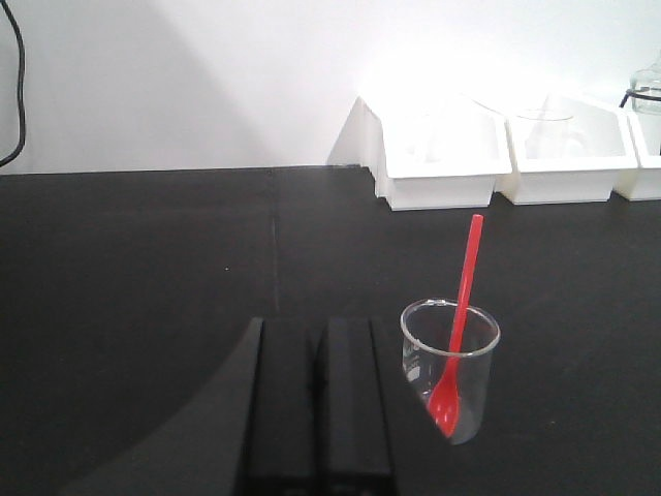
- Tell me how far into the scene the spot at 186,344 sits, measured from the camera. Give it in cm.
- About 39.7 centimeters.
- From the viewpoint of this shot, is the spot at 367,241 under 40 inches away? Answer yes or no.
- Yes.
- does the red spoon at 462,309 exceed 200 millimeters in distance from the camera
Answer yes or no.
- Yes.
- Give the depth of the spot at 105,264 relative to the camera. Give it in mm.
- About 518 millimeters.
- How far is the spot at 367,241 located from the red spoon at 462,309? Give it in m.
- About 0.255 meters.
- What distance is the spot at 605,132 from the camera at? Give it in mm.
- About 667 millimeters.
